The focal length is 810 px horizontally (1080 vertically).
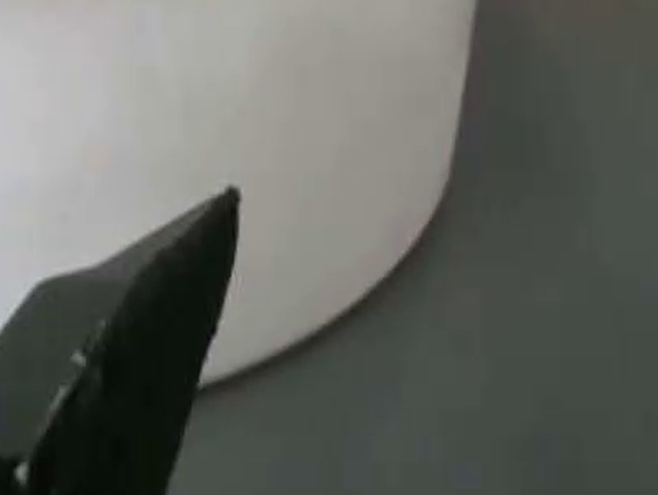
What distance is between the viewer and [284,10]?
155 millimetres

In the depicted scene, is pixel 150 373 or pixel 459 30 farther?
pixel 459 30

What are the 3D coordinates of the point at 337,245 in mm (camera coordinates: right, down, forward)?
(3, 0, 194)

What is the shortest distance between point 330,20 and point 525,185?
109mm

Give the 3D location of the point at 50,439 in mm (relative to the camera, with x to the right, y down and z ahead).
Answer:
(-27, 14, 85)

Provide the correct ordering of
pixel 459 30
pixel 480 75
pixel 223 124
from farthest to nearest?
pixel 480 75, pixel 459 30, pixel 223 124

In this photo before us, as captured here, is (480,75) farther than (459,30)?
Yes

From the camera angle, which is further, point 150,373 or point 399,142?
point 399,142

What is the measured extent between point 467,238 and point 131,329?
0.146 m

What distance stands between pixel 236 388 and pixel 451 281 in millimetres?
62

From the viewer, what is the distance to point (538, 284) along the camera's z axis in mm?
216

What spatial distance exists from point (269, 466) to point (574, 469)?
0.220 feet

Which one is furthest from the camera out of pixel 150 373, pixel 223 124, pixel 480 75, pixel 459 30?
pixel 480 75

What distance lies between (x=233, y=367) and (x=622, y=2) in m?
0.238

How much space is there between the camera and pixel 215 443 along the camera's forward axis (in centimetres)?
18.8

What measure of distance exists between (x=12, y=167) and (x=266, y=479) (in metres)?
0.069

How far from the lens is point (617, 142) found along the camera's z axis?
26.4cm

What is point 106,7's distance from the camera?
142mm

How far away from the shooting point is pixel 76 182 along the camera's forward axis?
158 mm

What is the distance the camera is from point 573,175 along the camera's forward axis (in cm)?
25.1

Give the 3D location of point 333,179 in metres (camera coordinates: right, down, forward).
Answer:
(0.002, -0.012, 0.184)

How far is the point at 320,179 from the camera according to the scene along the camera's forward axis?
0.181m

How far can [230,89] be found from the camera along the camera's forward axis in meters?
0.159
